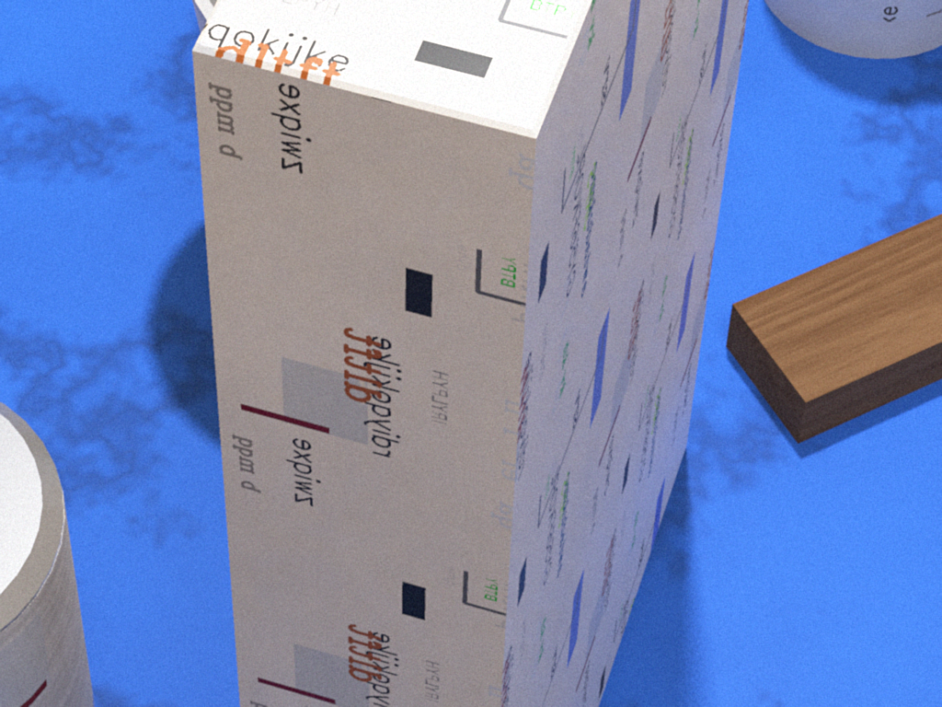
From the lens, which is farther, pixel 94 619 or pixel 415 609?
pixel 94 619

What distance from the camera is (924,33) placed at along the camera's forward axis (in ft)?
2.75

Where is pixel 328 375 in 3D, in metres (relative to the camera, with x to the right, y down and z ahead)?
(-0.022, 0.003, 0.476)

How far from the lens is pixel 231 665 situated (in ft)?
2.37

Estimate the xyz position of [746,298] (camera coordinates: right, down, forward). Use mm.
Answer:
(70, -14, 769)

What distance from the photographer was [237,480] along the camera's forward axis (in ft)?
1.67

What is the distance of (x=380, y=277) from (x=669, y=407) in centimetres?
25.0

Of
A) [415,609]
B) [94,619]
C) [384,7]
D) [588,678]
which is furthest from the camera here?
[94,619]

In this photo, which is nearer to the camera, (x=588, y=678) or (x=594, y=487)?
(x=594, y=487)

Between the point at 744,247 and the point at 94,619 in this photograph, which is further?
the point at 744,247

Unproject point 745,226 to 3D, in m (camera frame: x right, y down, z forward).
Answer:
(0.073, -0.034, 0.807)

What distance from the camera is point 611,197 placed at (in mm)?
506

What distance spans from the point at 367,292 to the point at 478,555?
0.07m

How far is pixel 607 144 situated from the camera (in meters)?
0.49

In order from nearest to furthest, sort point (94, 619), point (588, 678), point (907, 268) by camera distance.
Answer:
point (588, 678) → point (94, 619) → point (907, 268)

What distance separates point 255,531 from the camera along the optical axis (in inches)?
20.44

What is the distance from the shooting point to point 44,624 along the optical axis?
0.62 m

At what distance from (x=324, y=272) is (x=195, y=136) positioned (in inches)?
14.64

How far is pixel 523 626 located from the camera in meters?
0.54

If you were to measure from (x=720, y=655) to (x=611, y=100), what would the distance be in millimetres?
277

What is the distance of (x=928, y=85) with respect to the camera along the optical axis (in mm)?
838

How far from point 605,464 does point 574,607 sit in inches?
1.26

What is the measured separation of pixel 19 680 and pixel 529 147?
246 mm
